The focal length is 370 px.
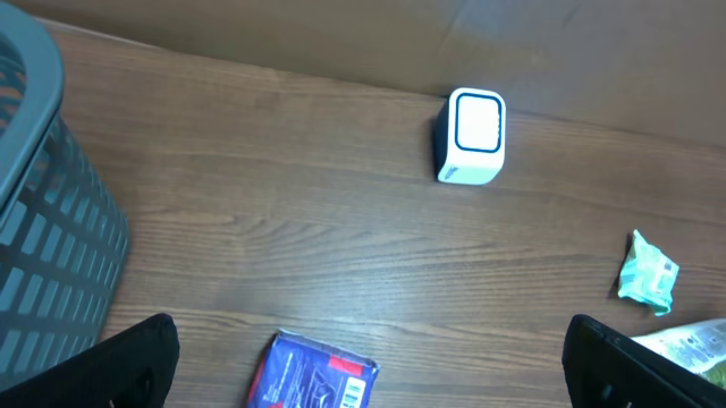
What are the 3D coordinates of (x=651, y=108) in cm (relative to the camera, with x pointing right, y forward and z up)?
(50.1, 63.8, 17.0)

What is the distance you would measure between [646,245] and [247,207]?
24.39 inches

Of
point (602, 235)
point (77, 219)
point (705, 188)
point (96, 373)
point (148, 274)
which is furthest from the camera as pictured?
point (705, 188)

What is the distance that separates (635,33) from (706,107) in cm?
25.8

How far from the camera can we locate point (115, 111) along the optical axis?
0.507 meters

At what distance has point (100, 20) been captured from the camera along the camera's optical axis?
0.539 meters

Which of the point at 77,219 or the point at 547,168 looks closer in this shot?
the point at 77,219

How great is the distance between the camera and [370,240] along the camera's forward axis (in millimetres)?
513

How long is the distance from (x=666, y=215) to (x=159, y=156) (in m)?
0.827

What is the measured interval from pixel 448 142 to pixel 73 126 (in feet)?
1.675

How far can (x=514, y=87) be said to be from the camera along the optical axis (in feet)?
2.009

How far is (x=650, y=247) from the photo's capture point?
58.6cm

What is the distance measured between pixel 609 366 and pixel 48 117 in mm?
289

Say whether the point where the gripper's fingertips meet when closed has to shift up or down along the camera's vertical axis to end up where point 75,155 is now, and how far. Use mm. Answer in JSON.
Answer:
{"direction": "up", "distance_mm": 72}

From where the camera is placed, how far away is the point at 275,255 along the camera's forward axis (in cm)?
47.9

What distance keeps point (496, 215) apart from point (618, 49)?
297 millimetres

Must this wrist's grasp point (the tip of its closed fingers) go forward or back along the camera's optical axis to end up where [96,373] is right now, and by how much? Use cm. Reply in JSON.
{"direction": "back", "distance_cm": 2.7}

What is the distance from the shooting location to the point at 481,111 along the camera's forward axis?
1.743 feet

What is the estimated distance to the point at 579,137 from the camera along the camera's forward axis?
667 millimetres

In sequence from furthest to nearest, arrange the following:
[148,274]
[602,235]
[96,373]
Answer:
[602,235]
[148,274]
[96,373]

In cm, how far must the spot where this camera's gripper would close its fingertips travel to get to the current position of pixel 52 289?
31.1

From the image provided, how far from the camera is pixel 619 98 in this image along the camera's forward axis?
0.619 metres

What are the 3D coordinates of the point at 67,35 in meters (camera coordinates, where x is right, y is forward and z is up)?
(-0.438, 0.536, 0.249)

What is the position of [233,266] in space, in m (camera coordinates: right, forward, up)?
(-0.167, 0.463, -0.078)

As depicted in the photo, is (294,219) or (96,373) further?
(294,219)

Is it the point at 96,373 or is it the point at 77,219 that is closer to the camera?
the point at 96,373

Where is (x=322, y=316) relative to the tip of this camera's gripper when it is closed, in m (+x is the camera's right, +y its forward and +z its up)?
(-0.053, 0.367, -0.107)
